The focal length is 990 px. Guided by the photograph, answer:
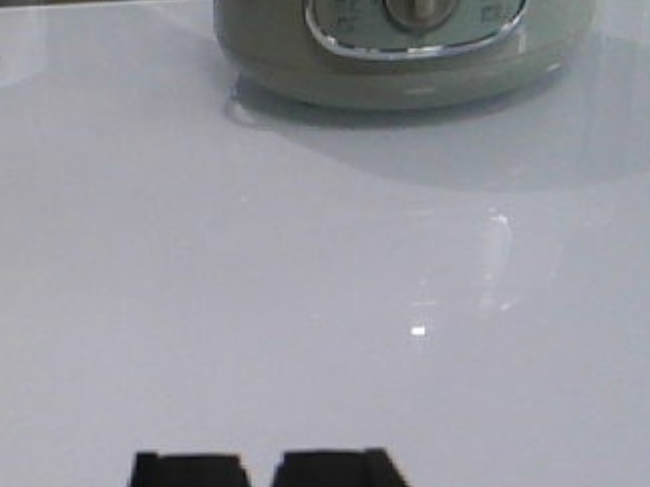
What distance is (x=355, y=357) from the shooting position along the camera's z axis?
400mm

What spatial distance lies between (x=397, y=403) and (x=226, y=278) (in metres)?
0.119

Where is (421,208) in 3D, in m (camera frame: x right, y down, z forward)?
(0.049, -0.018, 0.508)

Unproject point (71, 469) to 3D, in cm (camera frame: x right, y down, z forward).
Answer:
(-9.2, 8.2, 35.3)

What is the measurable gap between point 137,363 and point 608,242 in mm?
225

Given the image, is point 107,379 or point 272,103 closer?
point 107,379

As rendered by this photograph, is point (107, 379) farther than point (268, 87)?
No

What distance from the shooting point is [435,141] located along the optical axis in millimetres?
578

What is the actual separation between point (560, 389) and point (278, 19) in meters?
0.290

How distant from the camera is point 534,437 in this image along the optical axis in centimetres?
35.7

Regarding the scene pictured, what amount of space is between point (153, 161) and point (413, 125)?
0.156m

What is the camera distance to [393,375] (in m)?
0.389

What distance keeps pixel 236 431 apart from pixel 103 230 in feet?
0.596

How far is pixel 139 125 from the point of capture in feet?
2.041

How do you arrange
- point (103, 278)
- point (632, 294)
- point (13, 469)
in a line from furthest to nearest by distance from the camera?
1. point (103, 278)
2. point (632, 294)
3. point (13, 469)

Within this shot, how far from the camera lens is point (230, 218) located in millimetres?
510

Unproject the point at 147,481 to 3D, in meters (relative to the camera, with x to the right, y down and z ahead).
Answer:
(-0.019, 0.026, 0.107)

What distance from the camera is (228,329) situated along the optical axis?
421mm

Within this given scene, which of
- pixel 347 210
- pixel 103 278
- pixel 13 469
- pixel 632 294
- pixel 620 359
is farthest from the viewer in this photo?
pixel 347 210

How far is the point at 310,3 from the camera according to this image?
552 millimetres

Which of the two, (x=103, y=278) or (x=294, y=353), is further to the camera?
(x=103, y=278)

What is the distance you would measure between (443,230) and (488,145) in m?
0.103

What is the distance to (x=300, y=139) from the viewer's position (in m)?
0.591
